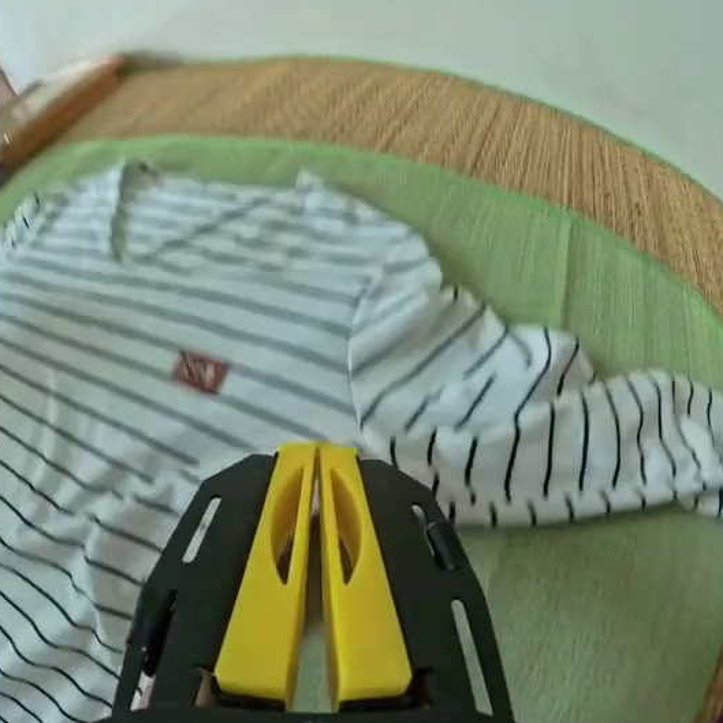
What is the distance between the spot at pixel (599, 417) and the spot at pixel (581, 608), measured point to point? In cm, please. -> 13.1
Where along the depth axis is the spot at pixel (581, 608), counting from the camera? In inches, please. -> 7.8
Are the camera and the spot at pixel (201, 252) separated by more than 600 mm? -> No.
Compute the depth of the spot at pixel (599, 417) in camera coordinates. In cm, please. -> 24.1
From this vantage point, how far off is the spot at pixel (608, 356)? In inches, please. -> 11.8
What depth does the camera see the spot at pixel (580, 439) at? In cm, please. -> 23.5
